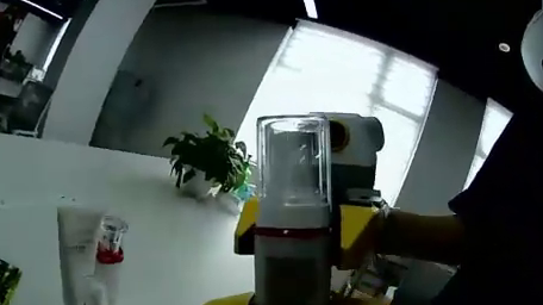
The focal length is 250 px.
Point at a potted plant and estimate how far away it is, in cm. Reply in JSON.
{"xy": [206, 160], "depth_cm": 102.5}
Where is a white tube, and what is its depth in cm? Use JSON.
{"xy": [79, 222], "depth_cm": 20.0}
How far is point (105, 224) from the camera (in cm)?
24.5
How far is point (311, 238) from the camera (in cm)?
8.9
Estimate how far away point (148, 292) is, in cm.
38.0
